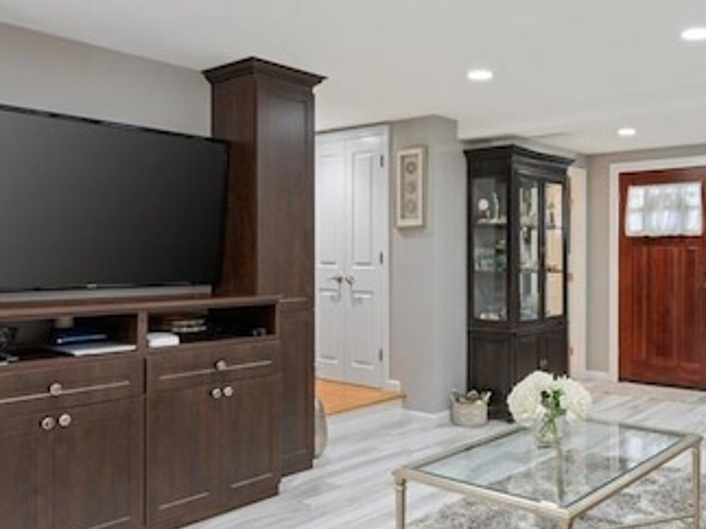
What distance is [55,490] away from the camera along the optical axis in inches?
112

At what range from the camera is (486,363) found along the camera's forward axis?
5014 millimetres

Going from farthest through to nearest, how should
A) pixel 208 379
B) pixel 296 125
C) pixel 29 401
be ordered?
pixel 296 125
pixel 208 379
pixel 29 401

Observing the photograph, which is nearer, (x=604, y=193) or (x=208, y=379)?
(x=208, y=379)

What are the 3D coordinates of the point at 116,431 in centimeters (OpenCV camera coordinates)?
(-96, 70, 302)

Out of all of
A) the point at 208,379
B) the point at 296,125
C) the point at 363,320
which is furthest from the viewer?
the point at 363,320

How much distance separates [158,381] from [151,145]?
3.78ft

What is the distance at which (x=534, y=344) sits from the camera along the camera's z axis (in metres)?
5.09

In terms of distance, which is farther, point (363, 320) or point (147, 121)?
point (363, 320)

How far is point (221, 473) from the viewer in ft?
11.0

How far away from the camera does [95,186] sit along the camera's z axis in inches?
130

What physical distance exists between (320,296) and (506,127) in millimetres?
2093

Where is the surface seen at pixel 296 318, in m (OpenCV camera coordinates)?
(-0.30, 0.31, 3.95)

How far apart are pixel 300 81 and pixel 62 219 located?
1460mm

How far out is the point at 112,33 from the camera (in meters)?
3.37

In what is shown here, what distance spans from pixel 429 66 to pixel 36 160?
1938mm

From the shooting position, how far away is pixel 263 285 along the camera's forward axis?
149 inches

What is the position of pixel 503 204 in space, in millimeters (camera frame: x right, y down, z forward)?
(1165, -459, 5028)

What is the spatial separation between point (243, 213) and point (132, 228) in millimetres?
603

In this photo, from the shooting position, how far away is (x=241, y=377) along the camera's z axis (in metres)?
3.45

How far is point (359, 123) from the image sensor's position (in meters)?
5.32

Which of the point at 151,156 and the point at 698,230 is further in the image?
the point at 698,230

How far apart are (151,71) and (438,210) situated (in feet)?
6.95
